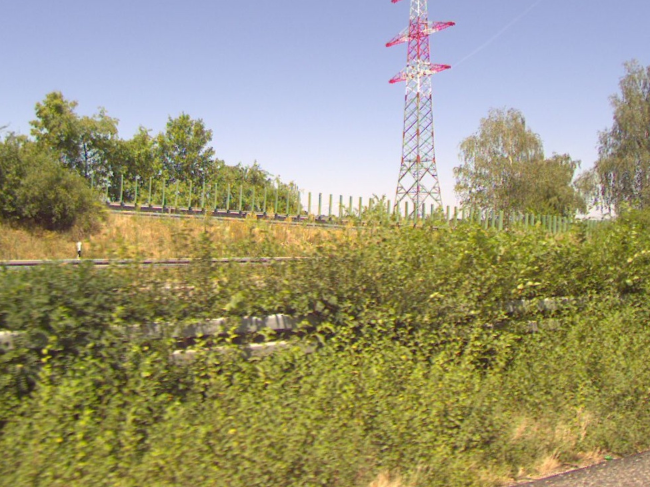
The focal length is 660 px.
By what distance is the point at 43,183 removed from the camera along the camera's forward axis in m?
24.9

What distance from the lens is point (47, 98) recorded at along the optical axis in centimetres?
3384

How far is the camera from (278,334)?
15.3ft

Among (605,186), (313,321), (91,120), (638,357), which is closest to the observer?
(313,321)

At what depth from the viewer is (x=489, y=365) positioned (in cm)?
531

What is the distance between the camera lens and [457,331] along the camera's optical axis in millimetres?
5231

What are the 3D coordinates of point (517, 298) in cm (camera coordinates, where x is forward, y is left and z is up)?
(568, -159, -44)

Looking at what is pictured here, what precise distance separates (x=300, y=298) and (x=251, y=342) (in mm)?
495

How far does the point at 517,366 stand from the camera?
4.79 metres

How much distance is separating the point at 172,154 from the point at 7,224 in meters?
16.8

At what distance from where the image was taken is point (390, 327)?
4.54 meters

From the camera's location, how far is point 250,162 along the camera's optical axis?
43.6 m

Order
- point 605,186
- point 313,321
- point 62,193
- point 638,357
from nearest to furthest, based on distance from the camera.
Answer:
point 313,321, point 638,357, point 62,193, point 605,186

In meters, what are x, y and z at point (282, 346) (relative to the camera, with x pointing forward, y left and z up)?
(3.79, 0.25, -0.56)

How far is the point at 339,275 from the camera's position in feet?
16.7

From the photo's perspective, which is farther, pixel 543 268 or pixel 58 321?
pixel 543 268

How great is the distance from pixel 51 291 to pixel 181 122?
37.5 m

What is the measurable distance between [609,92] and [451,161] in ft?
43.2

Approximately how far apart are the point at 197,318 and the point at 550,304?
120 inches

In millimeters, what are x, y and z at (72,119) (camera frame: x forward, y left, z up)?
(32831, 13145, 6175)

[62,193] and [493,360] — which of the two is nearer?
[493,360]

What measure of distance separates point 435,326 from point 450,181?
51972 mm

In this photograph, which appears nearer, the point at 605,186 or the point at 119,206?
the point at 119,206
